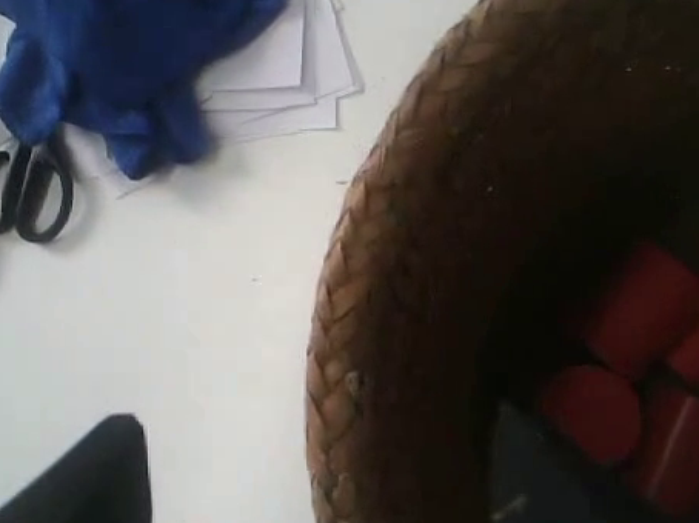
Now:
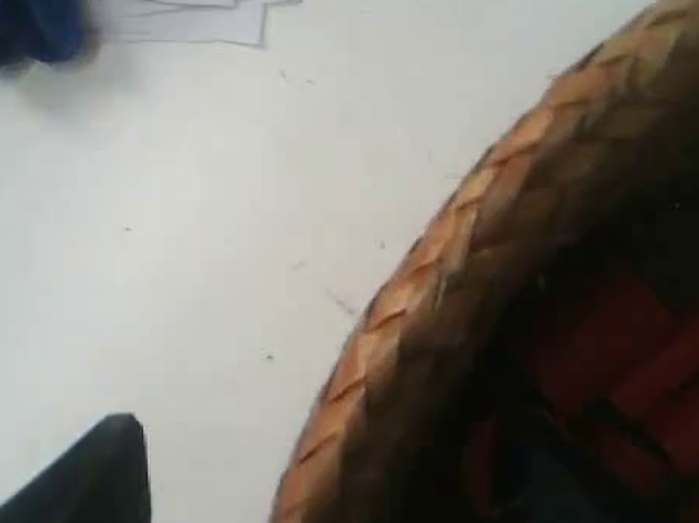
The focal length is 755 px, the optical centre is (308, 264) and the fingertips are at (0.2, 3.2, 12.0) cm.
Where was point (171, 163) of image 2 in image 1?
[281, 225]
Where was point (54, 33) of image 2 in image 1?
[187, 142]
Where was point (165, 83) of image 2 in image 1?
[270, 167]
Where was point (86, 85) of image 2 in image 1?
[216, 177]
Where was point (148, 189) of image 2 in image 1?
[265, 248]
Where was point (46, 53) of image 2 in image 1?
[183, 156]
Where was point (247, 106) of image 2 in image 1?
[331, 174]
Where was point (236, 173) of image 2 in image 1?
[329, 225]
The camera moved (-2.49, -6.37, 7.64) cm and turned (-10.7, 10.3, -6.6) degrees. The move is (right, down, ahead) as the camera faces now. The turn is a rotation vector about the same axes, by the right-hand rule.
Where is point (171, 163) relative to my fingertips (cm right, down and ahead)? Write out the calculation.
In image 1: (281, 225)
Lens distortion: small
Corrected for the turn = (281, 225) rotated by (10.7, -10.3, 6.6) degrees = (153, 67)
Disparity in y = 67 - 163 = -96 px
Pixels from centre = 67 - 264 = -197 px
Depth = (focal length * move down - pixels from centre * move ahead) / disparity = (755 * (-6.37) - (-197) * 7.64) / (-96) = (-4809.35 - (-1505.08)) / (-96) = -3304.27 / (-96) = 34.4 cm
Right of the camera = (x - centre x) * depth / focal length = (171 - 308) * 34.4 / 755 = -6.2 cm
Down from the camera = (y - centre y) * depth / focal length = (163 - 264) * 34.4 / 755 = -4.6 cm
From the fingertips = (right, down, depth) - fingertips = (-6.2, -4.6, 34.4) - (0.2, 3.2, 12.0) = (-6.4, -7.8, 22.4) cm
Would closing now pinch that exact spot? no
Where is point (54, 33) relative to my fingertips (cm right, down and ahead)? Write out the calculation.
In image 1: (187, 142)
Lens distortion: small
Corrected for the turn = (187, 142) rotated by (10.7, -10.3, 6.6) degrees = (57, -42)
Disparity in y = -42 - 33 = -75 px
Pixels from centre = -42 - 264 = -306 px
Depth = (focal length * move down - pixels from centre * move ahead) / disparity = (755 * (-6.37) - (-306) * 7.64) / (-75) = (-4809.35 - (-2337.84)) / (-75) = -2471.51 / (-75) = 33.0 cm
Right of the camera ~ -10.9 cm
Down from the camera ~ -10.0 cm
From the fingertips = (right, down, depth) - fingertips = (-10.9, -10.0, 33.0) - (0.2, 3.2, 12.0) = (-11.1, -13.2, 21.0) cm
Would closing now pinch that exact spot? no
